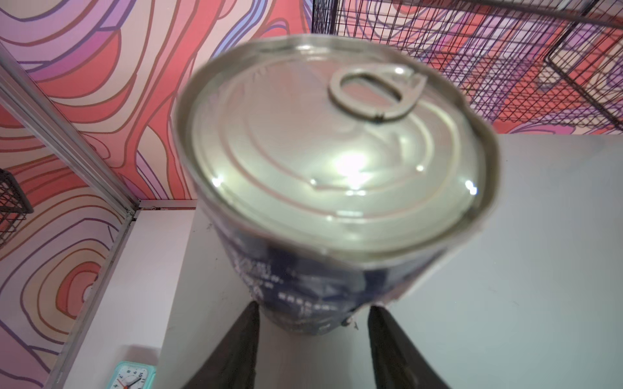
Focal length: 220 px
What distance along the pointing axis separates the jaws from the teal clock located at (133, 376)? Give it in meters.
0.126 m
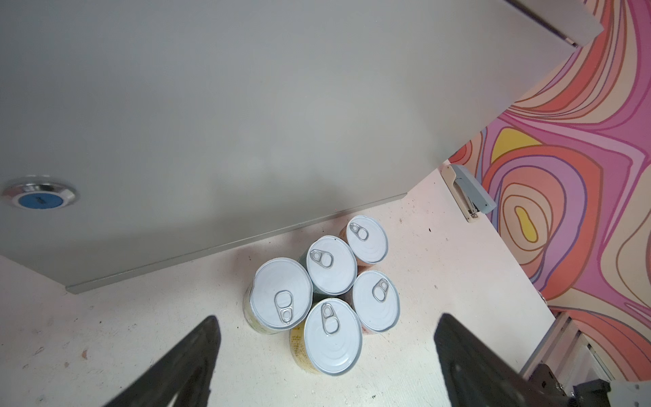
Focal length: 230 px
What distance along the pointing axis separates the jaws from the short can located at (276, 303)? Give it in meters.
0.121 m
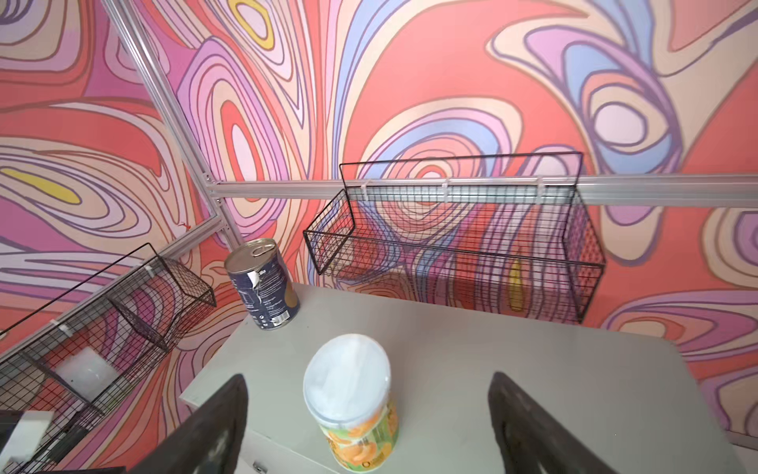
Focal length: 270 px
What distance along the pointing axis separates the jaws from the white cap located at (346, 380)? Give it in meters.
0.084 m
